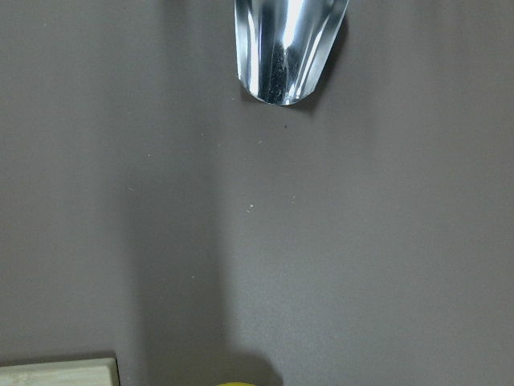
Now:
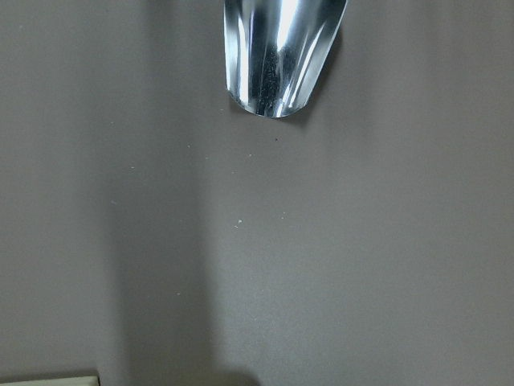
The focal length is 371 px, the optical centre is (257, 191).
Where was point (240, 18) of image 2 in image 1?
[250, 11]
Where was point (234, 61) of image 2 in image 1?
[245, 52]
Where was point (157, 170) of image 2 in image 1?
[172, 158]
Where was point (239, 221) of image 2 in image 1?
[251, 206]
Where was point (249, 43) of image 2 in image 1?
[258, 35]
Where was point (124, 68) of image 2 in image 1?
[140, 62]
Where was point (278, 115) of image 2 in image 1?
[287, 102]
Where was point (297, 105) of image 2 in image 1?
[305, 92]
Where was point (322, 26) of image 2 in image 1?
[328, 16]
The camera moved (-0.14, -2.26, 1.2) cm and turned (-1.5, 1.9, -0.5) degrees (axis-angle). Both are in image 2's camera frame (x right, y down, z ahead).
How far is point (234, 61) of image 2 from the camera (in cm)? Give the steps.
Same point in image 1: (245, 52)
Lens distortion: small
Without the rotation = (245, 52) rotated by (1.5, -1.9, 0.5) degrees = (234, 40)
Shift in y = 40 − 61 = -21 px
Pixels from centre = 40 − 191 = -151 px
Depth = (focal length × move down − pixels from centre × move ahead) / shift = (371 × (-2.26) − (-151) × 1.2) / (-21) = (-838.46 − (-181.2)) / (-21) = -657.26 / (-21) = 31.3 cm
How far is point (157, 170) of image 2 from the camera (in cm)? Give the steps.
Same point in image 1: (172, 158)
Lens distortion: small
Without the rotation = (172, 158) rotated by (1.5, -1.9, 0.5) degrees = (159, 147)
Shift in y = 147 − 170 = -23 px
Pixels from centre = 147 − 191 = -44 px
Depth = (focal length × move down − pixels from centre × move ahead) / shift = (371 × (-2.26) − (-44) × 1.2) / (-23) = (-838.46 − (-52.8)) / (-23) = -785.66 / (-23) = 34.2 cm
